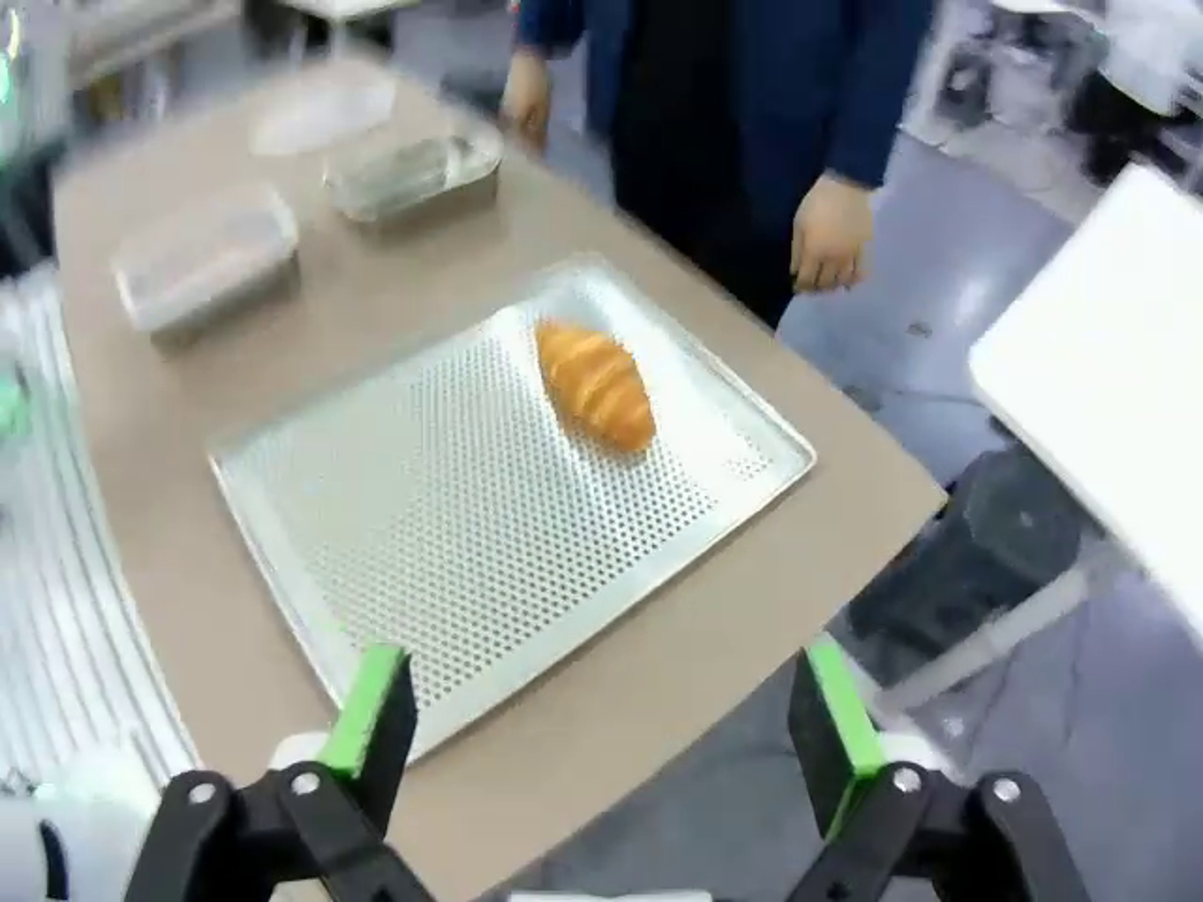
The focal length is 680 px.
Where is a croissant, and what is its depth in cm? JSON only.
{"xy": [594, 382], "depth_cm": 52.6}
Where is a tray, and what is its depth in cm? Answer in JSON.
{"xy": [470, 525], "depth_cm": 49.6}
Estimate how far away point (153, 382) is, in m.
0.551
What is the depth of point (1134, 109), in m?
2.617
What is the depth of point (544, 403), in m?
0.565
